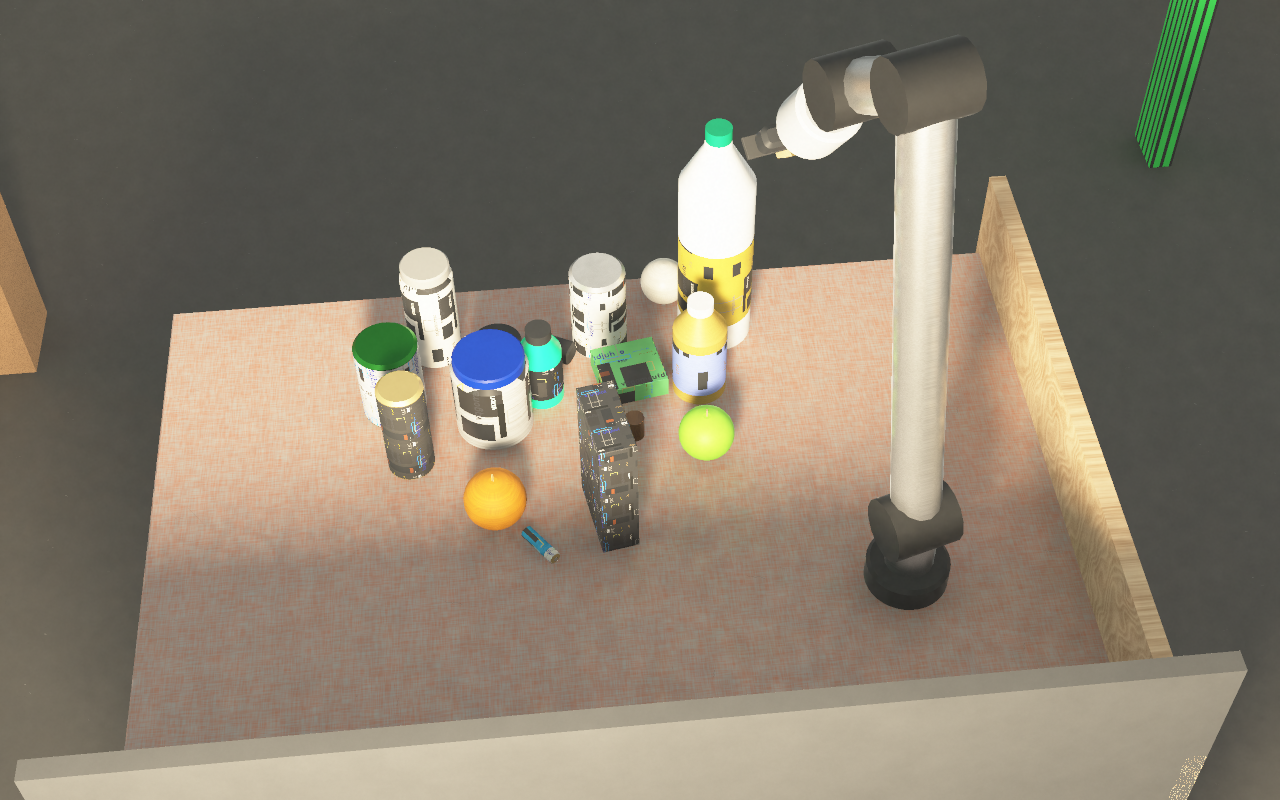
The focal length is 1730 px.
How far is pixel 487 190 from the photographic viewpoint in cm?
346.5

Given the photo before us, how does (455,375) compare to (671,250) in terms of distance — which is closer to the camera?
(455,375)

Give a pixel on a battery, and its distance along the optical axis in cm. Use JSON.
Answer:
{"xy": [540, 544], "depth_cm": 188.3}

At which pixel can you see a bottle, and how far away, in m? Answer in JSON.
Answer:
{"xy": [699, 351], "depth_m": 1.960}

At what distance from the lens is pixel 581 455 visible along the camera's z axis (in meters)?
1.90

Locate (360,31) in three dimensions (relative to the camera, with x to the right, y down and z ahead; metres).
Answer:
(-0.615, -0.811, 3.808)

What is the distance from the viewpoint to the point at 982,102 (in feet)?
4.78

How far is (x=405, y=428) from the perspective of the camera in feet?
6.20

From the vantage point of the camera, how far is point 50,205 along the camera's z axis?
345.2 centimetres

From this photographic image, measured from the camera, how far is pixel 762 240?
3.36 metres

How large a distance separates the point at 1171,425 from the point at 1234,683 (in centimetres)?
161.7

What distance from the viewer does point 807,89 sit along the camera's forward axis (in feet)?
5.29

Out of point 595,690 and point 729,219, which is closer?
point 595,690

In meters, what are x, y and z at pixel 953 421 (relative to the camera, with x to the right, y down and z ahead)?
(0.364, 0.025, 2.007)

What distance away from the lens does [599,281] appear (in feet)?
6.54

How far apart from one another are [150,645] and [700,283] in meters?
0.73

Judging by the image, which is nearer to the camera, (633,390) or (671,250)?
(633,390)

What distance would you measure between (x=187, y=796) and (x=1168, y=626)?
1789 mm

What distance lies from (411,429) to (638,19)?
2.13 m
